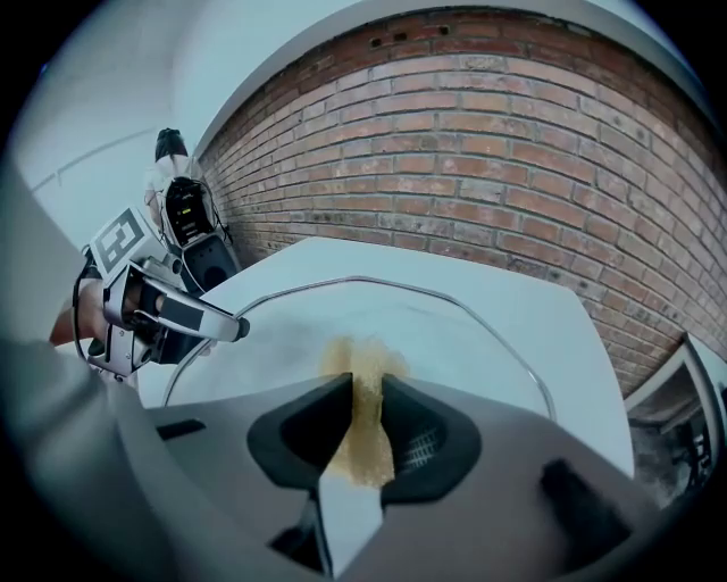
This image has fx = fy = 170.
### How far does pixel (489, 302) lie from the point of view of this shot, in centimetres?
Approx. 26.9 centimetres.

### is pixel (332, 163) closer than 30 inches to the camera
Yes.

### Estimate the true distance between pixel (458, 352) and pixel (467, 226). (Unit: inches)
Approx. 15.5 inches.

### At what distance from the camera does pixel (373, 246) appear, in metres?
Approx. 0.493 metres.

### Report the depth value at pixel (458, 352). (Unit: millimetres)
Approx. 198 millimetres.

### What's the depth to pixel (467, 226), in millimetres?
Approx. 434 millimetres.

